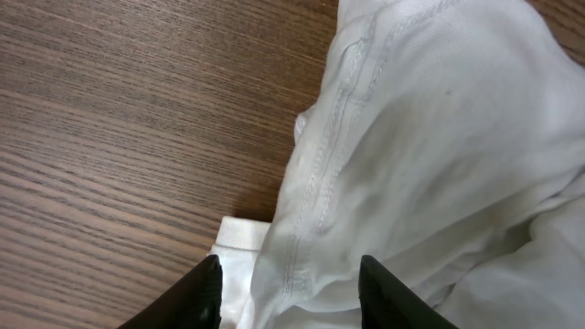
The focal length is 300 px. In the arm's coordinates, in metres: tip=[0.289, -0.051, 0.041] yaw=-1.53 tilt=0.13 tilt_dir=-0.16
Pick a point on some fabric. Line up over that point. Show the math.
Fabric: pixel (433, 185)
Where the gripper would land: (288, 213)
Offset right in the image ~ 0.066 m
Offset up in the image ~ 0.009 m
Image right, in the arm's axes = (cos(yaw), sin(yaw)) = (cos(-1.53), sin(-1.53)) = (0.041, -0.999)
Image up, in the arm's axes = (-sin(yaw), cos(yaw)) = (0.999, 0.041)
Move = offset right * image right + offset up * image up = 0.066 * (0.041, -0.999) + 0.009 * (0.999, 0.041) = (0.012, -0.066) m
New position = tip + move = (0.289, -0.051) + (0.012, -0.066) = (0.301, -0.117) m
Length of the move = sqrt(0.012**2 + (-0.066)**2) = 0.067 m
Lined up already (within 0.02 m)? 0.067 >= 0.02, so no
